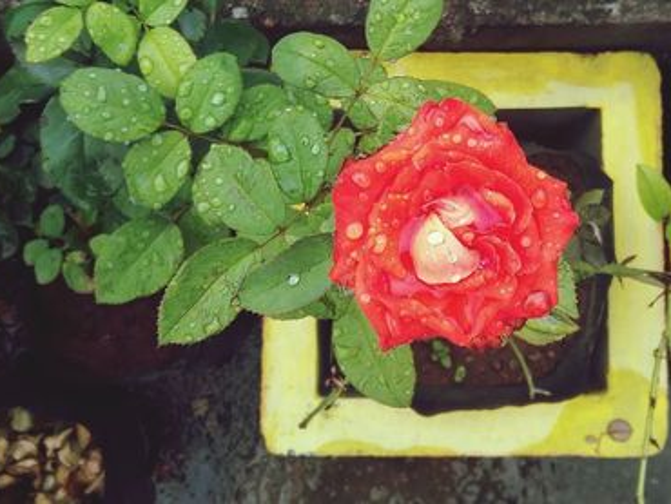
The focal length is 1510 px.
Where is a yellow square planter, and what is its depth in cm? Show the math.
Position in the image: (624, 314)
Opposite edges: (396, 455), (657, 71)
Size in pixels = √((657 − 396)² + (455 − 71)²) = 464 px
Physical size ≈ 27.0 cm
Depth = focal length × physical size / size in pixels = 1510 × 27.0 / 464 = 87.9 cm
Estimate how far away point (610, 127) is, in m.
0.876
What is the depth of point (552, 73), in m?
0.874
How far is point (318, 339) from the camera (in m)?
0.869
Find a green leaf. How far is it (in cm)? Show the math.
Position in the image: (372, 361)
Opposite edges: (338, 319), (408, 405)
Size in pixels = √((408 − 338)² + (405 − 319)²) = 111 px
Physical size ≈ 5.1 cm
Depth = focal length × physical size / size in pixels = 1510 × 5.1 / 111 = 69.4 cm
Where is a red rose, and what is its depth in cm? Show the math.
Position in the image: (450, 231)
Opposite edges: (421, 338), (481, 113)
Size in pixels = √((481 − 421)² + (338 − 113)²) = 233 px
Physical size ≈ 8.4 cm
Depth = focal length × physical size / size in pixels = 1510 × 8.4 / 233 = 54.4 cm
